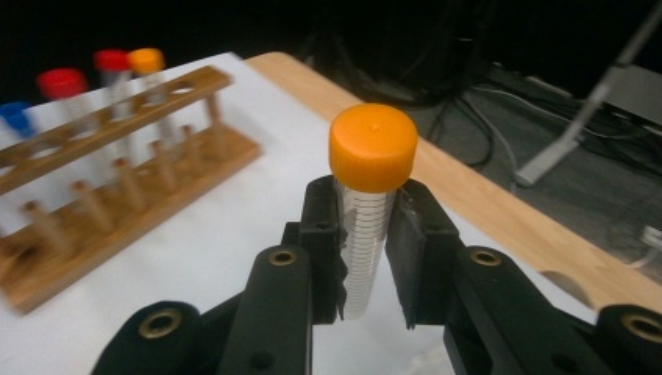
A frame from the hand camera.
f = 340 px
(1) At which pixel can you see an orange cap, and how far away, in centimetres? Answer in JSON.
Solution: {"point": [372, 147], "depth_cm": 6.2}
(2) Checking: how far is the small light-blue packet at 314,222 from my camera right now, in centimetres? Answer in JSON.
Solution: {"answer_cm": null}
